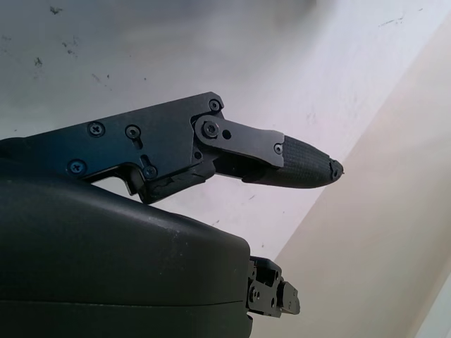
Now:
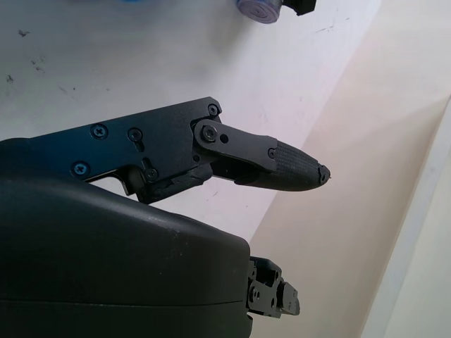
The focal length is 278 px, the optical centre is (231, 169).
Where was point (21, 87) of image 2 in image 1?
[50, 72]
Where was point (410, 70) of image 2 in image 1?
out of view
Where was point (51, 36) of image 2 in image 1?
[86, 15]
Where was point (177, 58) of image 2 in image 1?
[223, 46]
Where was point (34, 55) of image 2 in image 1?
[66, 36]
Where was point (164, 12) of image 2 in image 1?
out of view
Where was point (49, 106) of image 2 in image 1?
[79, 94]
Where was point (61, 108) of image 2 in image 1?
[92, 97]
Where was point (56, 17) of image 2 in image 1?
out of view
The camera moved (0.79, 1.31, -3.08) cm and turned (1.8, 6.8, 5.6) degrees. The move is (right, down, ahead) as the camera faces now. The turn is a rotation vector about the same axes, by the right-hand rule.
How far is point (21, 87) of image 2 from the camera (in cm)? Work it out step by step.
Same point in image 1: (50, 72)
Lens distortion: small
With the camera's turn undone = (50, 72) rotated by (-1.8, -6.8, -5.6) degrees = (-8, 94)
Disparity in x = -8 - 21 = -29 px
Pixels from centre = -8 - 231 = -239 px
Depth = (focal length * move right - pixels from centre * move ahead) / disparity = (278 * 0.79 - (-239) * (-3.08)) / (-29) = (219.62 - 736.12) / (-29) = -516.5 / (-29) = 17.8 cm
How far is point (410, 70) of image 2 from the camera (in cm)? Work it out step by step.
Same point in image 1: out of view, so can't triangulate
Estimated depth: about 54.0 cm
